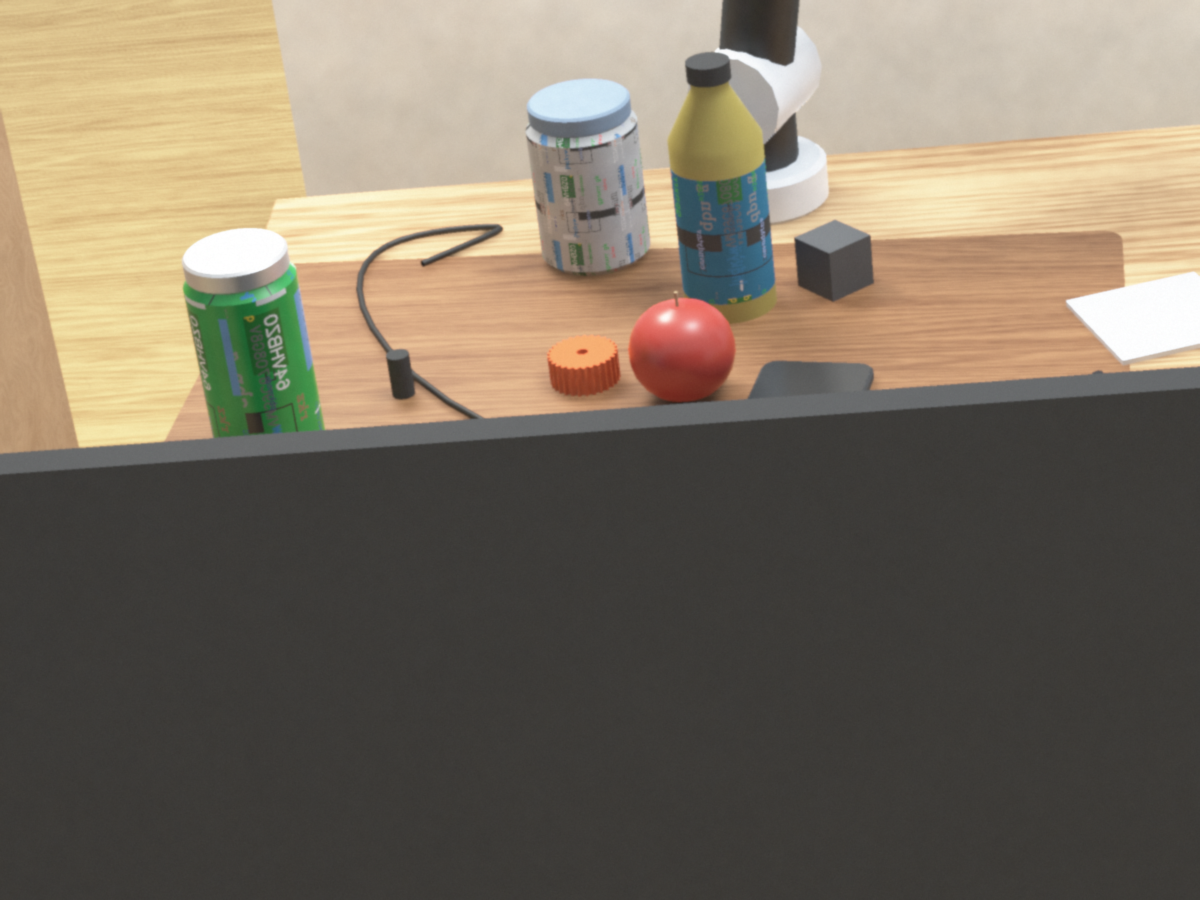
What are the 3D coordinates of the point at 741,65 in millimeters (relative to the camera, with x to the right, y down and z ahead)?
(100, -273, 2009)

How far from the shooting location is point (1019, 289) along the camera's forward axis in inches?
76.17

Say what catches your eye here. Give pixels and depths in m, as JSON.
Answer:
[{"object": "bottle", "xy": [721, 196], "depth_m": 1.890}, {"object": "gear", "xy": [584, 365], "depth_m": 1.863}]

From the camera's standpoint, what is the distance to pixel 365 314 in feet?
6.56

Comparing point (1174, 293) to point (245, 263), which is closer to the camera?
point (245, 263)

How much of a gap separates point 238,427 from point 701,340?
300mm

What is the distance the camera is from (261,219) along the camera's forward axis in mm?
3685

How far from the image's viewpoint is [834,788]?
138.4 cm

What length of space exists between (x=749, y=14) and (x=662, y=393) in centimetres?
32.7

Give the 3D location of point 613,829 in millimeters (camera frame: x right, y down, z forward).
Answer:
(7, 188, 1403)

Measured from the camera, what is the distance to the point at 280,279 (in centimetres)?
176.9

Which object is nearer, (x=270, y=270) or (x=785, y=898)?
(x=785, y=898)

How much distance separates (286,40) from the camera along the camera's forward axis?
231.7 centimetres

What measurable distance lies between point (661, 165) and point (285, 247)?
2.110 feet

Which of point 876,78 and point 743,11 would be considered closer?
point 743,11

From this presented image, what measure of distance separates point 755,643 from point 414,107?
3.578 feet

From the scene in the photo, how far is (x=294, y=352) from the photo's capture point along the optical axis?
5.867 feet

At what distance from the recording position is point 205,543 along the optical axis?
52.35 inches
